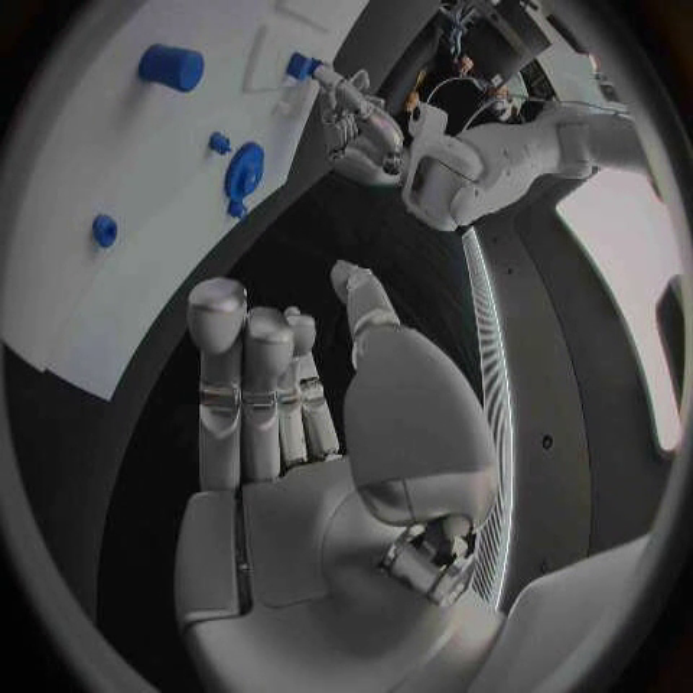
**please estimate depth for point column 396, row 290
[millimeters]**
1074mm.

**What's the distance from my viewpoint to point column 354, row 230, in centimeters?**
105.6cm.

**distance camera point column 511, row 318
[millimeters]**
1290mm.

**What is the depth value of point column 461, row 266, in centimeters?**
180.4cm.

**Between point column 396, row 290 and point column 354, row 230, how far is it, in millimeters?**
376mm.

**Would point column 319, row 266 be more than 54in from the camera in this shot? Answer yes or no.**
No.

